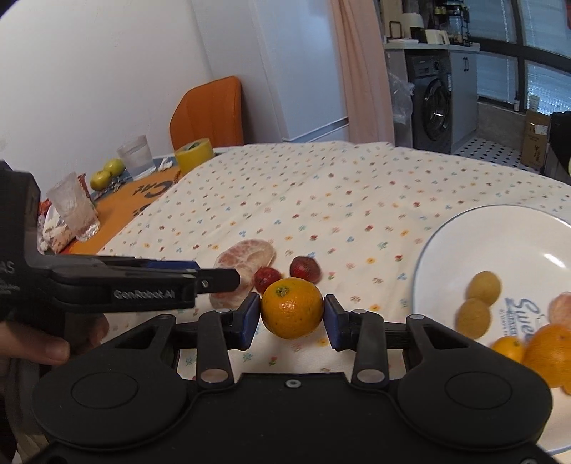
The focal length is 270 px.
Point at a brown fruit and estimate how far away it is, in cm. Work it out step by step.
Pixel: (304, 268)
Opposite edges: (290, 263), (320, 272)
Size in pixels = sqrt((320 - 290)^2 + (272 - 263)^2) = 31 px
Real size ≈ 2.6 cm
Depth = focal length * real size / size in pixels = 270 * 2.6 / 31 = 22.6 cm
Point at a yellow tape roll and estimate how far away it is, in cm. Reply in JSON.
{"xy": [197, 152], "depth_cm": 47.6}
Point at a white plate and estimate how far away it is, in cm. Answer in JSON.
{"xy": [522, 243], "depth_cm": 16.7}
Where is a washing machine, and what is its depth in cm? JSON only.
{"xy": [429, 70], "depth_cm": 123.1}
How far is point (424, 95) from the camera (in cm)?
128.4
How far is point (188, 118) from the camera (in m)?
1.110
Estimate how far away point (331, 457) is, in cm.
3.4
